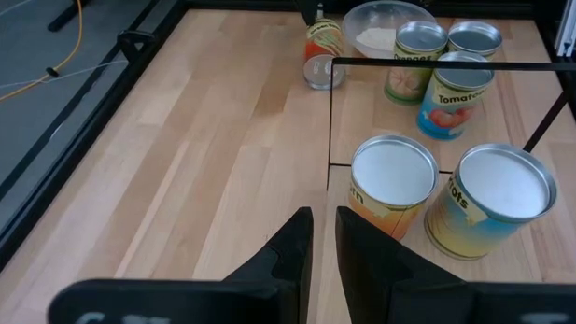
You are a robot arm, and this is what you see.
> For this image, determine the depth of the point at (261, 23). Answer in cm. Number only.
63.7
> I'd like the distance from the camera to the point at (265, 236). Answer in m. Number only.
0.367
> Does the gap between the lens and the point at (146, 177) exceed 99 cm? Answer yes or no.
No.
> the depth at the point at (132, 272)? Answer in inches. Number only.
14.0
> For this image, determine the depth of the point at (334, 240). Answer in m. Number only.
0.355
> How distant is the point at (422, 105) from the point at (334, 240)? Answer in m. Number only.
0.232
